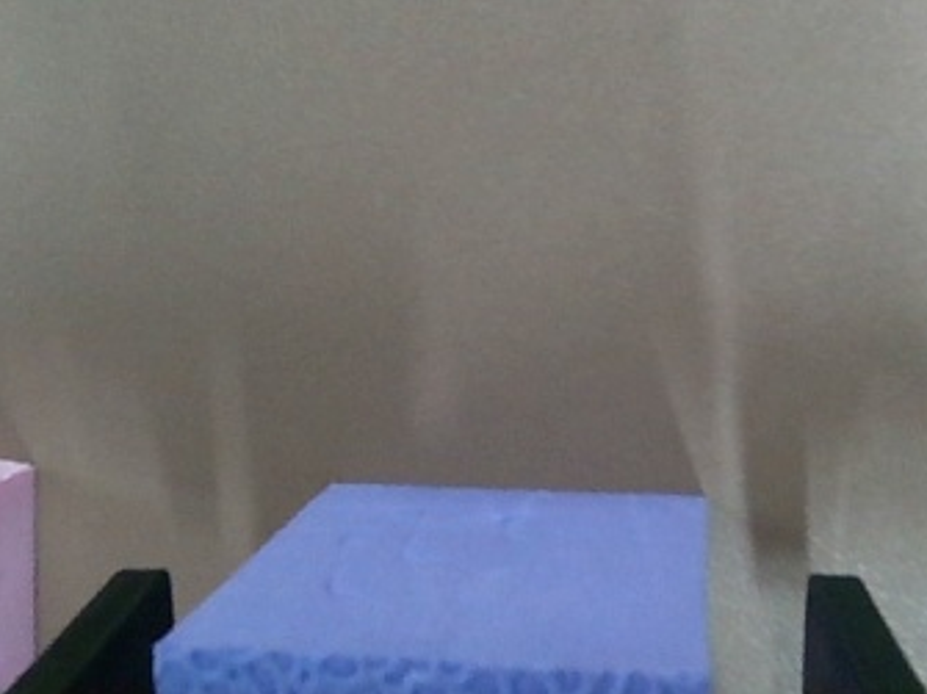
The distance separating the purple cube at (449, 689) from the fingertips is 2.2 in.
